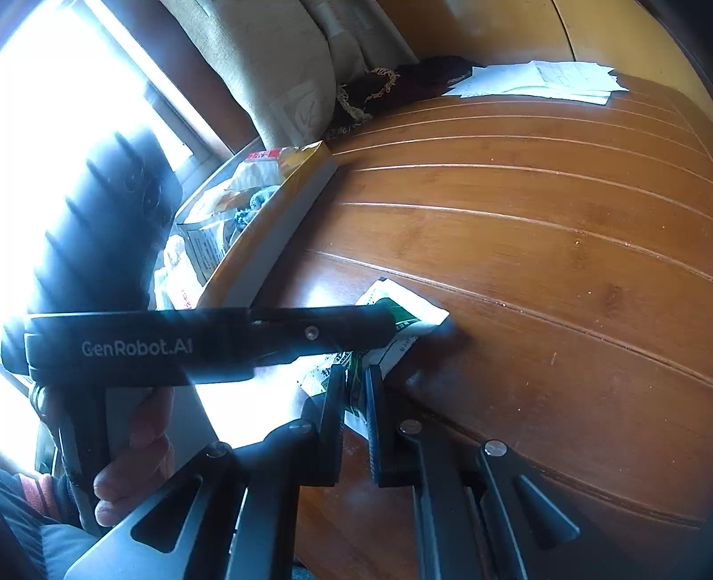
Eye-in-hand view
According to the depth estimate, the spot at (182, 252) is 23cm from the camera.
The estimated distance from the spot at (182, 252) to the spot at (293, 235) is 12cm.
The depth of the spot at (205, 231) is 23cm.
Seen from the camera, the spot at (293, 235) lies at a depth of 28cm.
